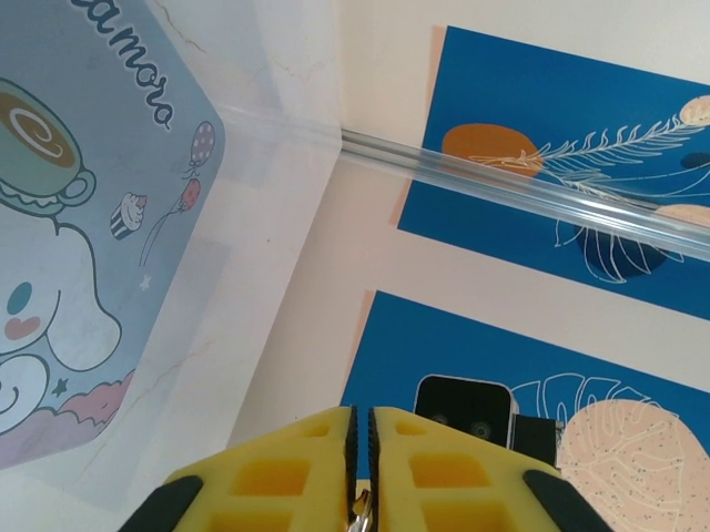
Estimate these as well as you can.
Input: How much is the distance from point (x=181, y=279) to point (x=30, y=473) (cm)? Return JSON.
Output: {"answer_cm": 14.8}
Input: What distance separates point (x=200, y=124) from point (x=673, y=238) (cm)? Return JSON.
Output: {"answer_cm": 78.9}
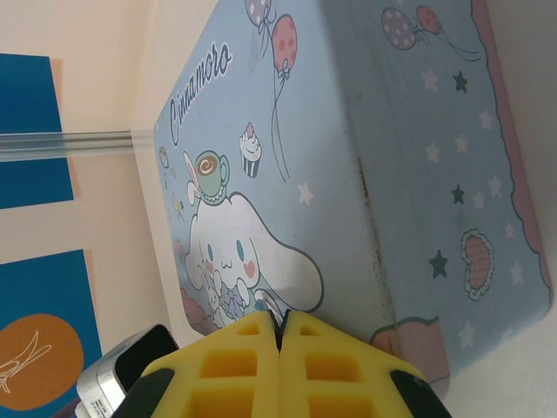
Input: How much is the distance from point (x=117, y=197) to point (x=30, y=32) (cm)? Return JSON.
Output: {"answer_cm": 37.3}
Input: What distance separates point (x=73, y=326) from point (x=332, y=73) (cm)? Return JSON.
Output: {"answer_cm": 75.7}
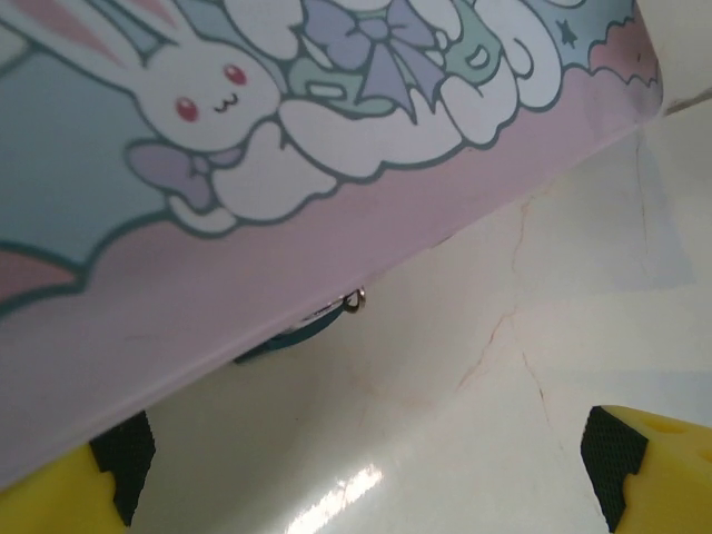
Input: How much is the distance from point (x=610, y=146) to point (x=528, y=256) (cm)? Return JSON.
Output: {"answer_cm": 10.5}
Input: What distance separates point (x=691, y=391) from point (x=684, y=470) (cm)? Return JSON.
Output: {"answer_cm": 21.7}
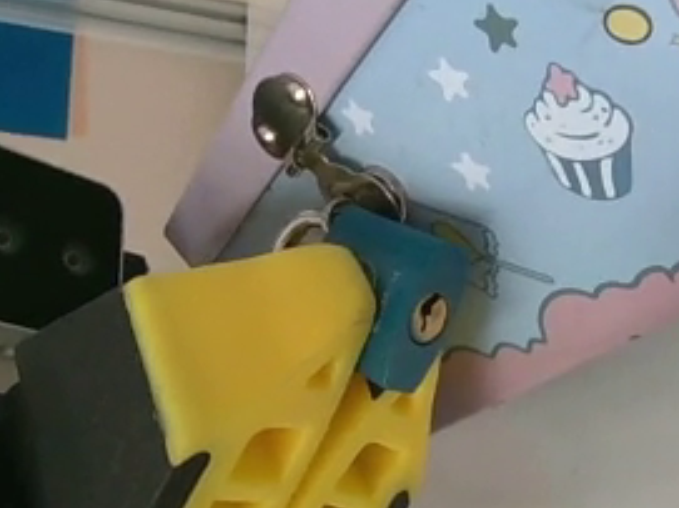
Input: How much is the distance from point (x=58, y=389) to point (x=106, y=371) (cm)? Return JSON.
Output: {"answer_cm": 1.4}
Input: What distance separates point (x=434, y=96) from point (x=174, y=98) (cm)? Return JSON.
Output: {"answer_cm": 73.5}
